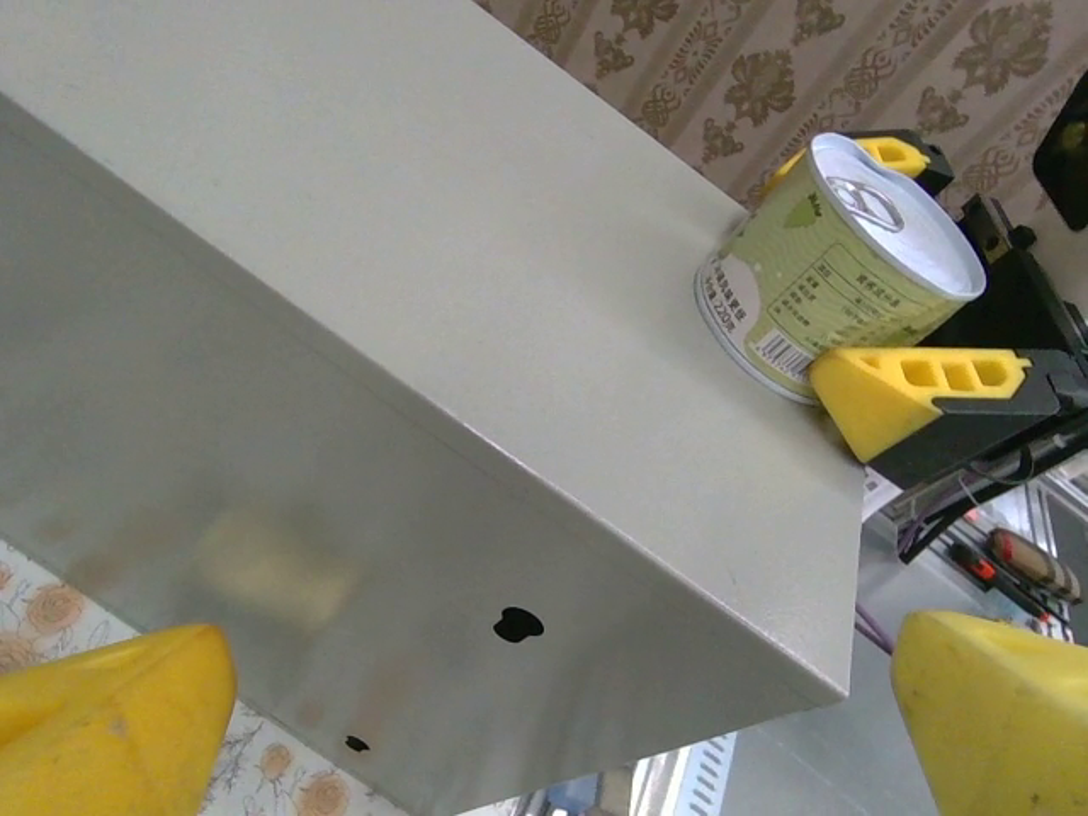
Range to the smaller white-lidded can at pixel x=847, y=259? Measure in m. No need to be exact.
0.20
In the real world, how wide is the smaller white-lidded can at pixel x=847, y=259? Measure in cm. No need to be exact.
9
